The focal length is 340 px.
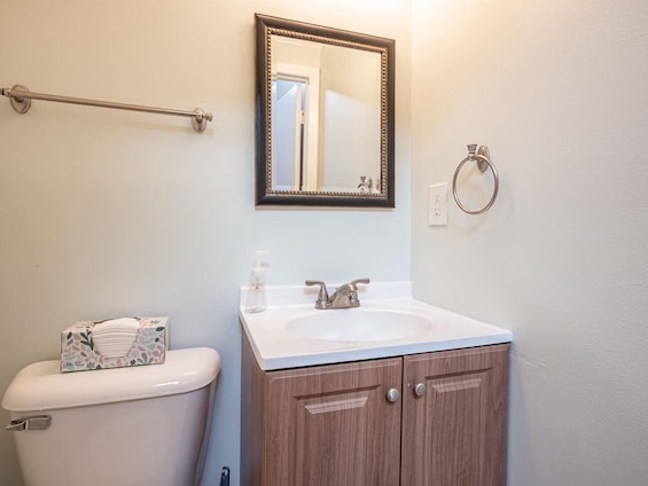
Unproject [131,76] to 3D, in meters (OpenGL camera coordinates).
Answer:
(-0.59, 0.51, -1.05)

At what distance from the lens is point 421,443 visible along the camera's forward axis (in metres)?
0.80

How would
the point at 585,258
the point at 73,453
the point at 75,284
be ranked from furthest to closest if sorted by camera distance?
1. the point at 75,284
2. the point at 73,453
3. the point at 585,258

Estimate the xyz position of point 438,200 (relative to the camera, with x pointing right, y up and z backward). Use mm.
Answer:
(390, 146, -1163)

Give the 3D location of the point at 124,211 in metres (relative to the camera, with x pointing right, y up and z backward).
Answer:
(-0.61, 0.10, -1.05)

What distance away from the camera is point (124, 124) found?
3.43 ft

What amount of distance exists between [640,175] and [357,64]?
0.94 metres

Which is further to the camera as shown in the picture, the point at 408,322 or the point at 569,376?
the point at 408,322

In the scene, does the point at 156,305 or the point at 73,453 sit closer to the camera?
the point at 73,453

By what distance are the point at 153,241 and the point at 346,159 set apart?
71 cm

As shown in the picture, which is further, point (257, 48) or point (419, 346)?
point (257, 48)

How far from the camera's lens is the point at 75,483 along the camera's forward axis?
83 centimetres

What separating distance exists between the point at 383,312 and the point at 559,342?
513mm

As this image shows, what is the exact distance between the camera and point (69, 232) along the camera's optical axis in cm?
101

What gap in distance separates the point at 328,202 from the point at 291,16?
0.64 metres

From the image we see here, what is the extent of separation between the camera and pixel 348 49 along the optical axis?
4.03ft

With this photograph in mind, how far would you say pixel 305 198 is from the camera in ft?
3.91

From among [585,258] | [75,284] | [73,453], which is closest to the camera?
[585,258]

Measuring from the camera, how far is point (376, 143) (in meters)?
1.28

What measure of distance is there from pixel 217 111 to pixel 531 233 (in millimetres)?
986

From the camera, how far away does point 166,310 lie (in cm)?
109

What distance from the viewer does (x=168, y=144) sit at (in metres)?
1.08

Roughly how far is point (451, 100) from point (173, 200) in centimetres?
94
